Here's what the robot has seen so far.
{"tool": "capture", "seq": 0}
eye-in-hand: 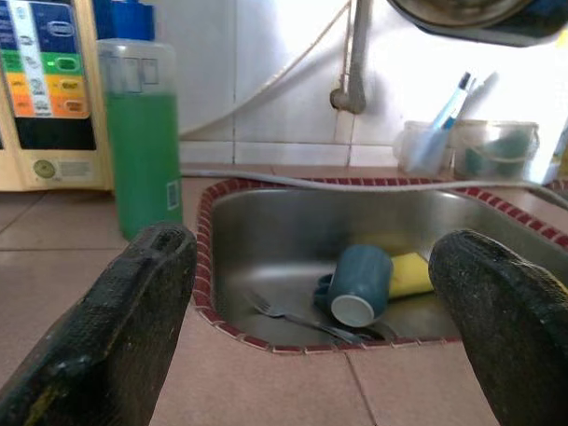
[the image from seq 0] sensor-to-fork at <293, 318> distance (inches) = 19
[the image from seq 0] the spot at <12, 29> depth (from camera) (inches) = 13
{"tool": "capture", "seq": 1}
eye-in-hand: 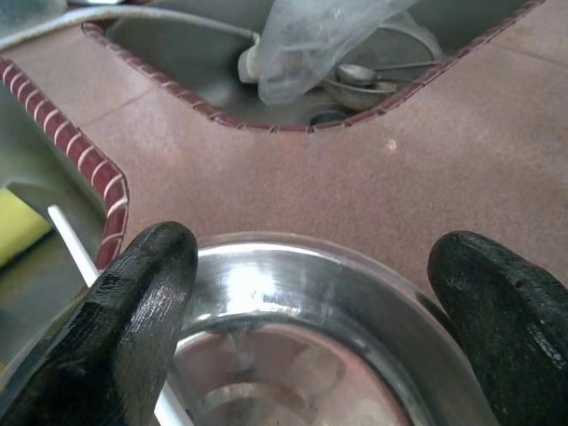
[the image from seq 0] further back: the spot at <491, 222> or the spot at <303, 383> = spot at <491, 222>
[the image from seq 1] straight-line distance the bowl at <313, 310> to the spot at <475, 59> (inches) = 8
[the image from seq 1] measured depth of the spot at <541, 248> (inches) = 6
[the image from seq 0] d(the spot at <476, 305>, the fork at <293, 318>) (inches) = 17
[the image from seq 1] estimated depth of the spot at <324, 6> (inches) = 17
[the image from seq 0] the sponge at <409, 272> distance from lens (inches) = 22
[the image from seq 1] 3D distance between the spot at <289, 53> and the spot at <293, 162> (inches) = 12
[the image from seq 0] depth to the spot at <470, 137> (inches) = 21
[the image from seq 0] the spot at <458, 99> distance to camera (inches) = 20
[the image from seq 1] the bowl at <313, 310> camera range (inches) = 5
